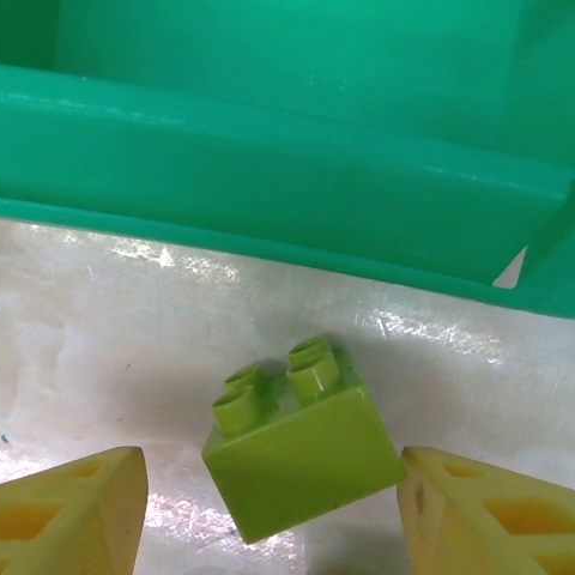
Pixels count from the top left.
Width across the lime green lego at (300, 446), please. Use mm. It measures about 31 mm.
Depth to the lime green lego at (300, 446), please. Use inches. Around 3.2 in.
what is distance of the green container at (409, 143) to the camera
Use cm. Looks like 6.3 cm.
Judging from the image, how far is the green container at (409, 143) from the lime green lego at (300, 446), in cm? Straight line: 5.2 cm.
